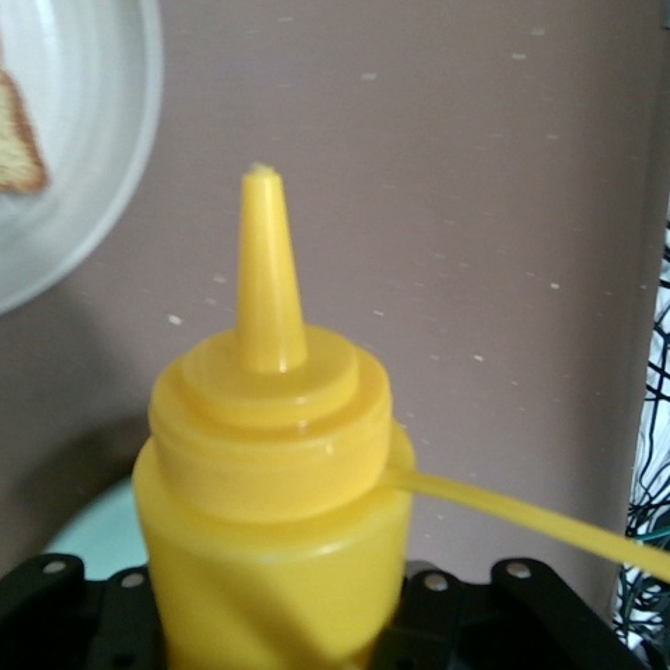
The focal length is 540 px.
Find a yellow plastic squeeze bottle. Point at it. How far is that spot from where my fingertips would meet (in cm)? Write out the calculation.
Where the fingertips would meet: pixel (301, 534), depth ≈ 16.4 cm
Yellow plastic squeeze bottle: pixel (275, 531), depth ≈ 7.6 cm
Ahead = object depth - fingertip depth = 7.6 - 16.4 = -8.8 cm
Right of the fingertips ≈ 0.2 cm
Down from the fingertips ≈ -3.2 cm
Straight-line distance = √(ahead² + right² + down²) = √((-8.8)² + 0.2² + (-3.2)²) = 9.4 cm
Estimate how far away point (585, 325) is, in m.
0.475
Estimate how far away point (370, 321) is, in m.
0.336
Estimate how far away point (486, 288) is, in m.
0.383
